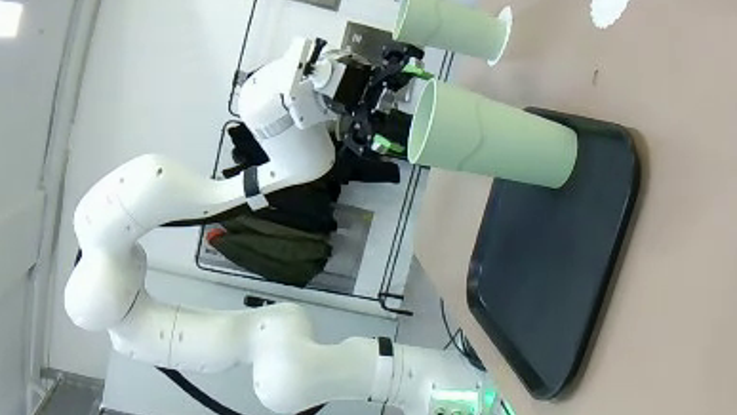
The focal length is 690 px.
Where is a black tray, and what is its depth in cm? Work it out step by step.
Position in the image: (549, 244)
Edges: (511, 367), (588, 118)
Size in pixels = √((588 − 511)² + (367 − 118)²) = 261 px
Real size ≈ 26.6 cm
Distance from the camera = focal length × real size ÷ size in pixels = 690 × 26.6 ÷ 261 = 70.3 cm
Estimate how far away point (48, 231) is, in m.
4.093
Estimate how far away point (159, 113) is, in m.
4.161
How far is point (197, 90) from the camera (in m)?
4.161
